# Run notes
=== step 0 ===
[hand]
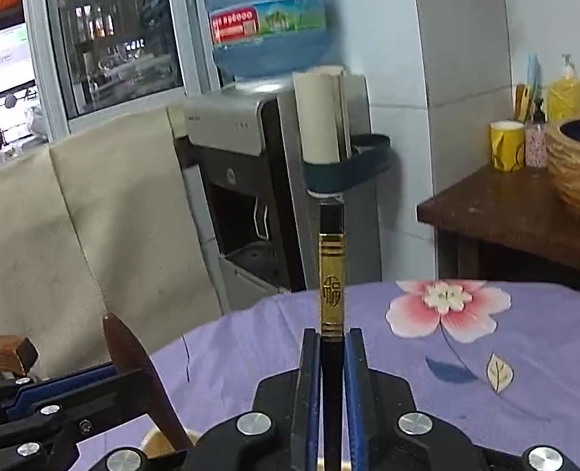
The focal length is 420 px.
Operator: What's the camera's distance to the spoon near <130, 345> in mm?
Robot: Estimated at 158 mm.
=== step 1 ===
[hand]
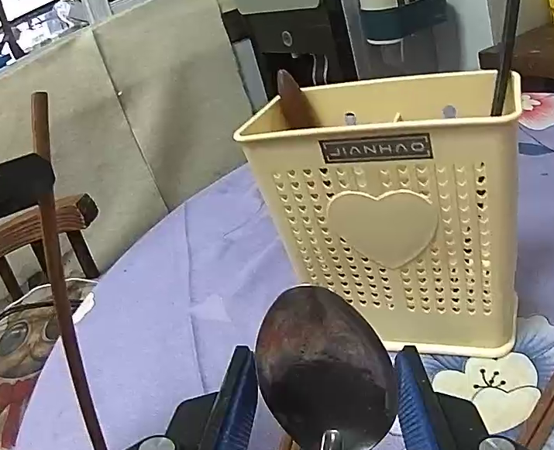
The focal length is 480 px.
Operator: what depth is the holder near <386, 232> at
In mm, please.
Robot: Maybe 239 mm.
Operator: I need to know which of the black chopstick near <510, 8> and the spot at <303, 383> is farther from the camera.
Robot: The black chopstick near <510, 8> is farther.
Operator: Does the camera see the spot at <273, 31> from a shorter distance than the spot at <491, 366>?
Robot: nope
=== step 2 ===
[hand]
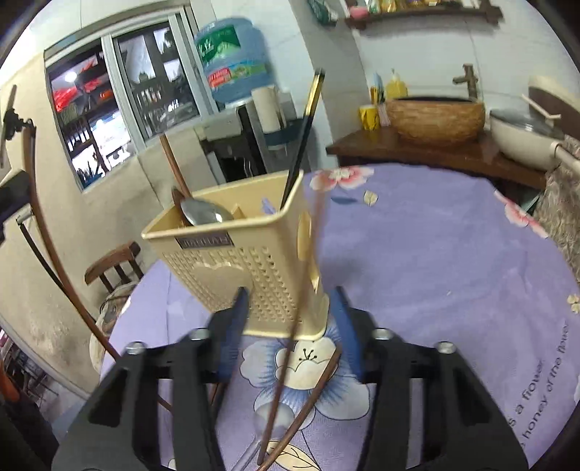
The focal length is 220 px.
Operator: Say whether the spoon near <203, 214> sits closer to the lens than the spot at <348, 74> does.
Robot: yep
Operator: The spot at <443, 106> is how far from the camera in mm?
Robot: Its depth is about 437 mm.
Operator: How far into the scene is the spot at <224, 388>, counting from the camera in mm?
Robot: It's 187 mm away.
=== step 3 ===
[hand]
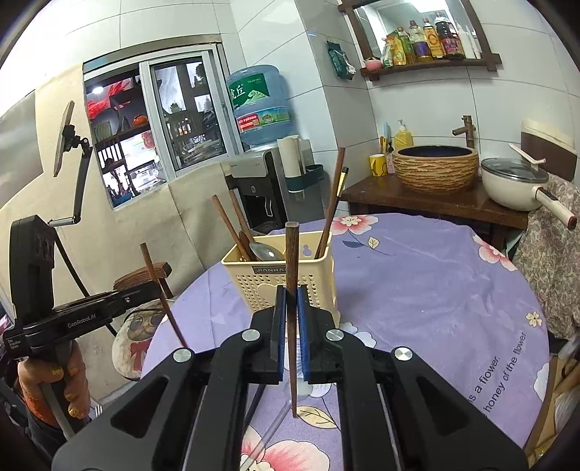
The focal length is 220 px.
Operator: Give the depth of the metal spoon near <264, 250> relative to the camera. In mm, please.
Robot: It's 303 mm away.
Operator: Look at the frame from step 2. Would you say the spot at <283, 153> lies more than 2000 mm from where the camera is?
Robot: nope
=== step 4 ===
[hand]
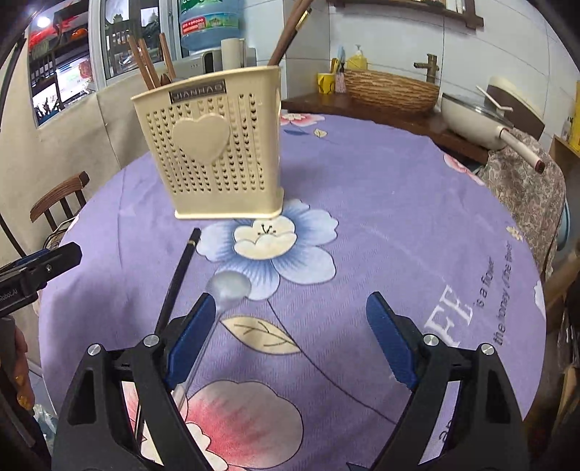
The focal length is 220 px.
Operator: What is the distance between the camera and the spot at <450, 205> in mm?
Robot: It's roughly 244 mm from the lens.
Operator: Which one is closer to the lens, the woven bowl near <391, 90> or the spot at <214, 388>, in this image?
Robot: The spot at <214, 388>, I think.
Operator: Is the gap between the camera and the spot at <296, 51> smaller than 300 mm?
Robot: nope
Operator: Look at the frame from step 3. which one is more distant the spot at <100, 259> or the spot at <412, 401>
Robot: The spot at <100, 259>, I'd say.
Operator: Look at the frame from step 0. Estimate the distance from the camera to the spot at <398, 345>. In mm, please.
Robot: About 450 mm from the camera.
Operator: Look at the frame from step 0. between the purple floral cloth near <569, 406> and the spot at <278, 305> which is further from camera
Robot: The spot at <278, 305> is further away.
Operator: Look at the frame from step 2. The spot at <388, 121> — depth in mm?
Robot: 843 mm from the camera.
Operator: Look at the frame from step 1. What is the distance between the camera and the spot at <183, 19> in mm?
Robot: Looks like 1016 mm.
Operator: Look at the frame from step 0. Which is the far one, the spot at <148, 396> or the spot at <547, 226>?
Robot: The spot at <547, 226> is farther.
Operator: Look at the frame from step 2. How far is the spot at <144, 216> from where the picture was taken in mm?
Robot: It's about 851 mm away.
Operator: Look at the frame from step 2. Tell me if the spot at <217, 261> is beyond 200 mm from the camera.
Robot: nope
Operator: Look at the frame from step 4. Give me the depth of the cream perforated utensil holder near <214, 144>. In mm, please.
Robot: It's roughly 181 mm from the lens.
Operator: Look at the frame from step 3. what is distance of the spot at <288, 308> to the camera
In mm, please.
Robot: Maybe 117 mm.
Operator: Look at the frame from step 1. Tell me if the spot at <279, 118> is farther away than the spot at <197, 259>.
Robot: nope
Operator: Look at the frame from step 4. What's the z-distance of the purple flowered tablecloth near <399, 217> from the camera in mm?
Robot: It's about 231 mm away.
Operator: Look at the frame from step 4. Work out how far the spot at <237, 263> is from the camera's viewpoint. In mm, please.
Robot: About 199 mm from the camera.
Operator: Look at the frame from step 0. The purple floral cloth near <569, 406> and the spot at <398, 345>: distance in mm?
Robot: Straight line: 202 mm.
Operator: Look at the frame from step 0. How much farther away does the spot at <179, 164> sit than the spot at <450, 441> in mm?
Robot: 950 mm behind.
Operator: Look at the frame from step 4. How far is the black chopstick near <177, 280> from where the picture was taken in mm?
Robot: The depth is 182 mm.
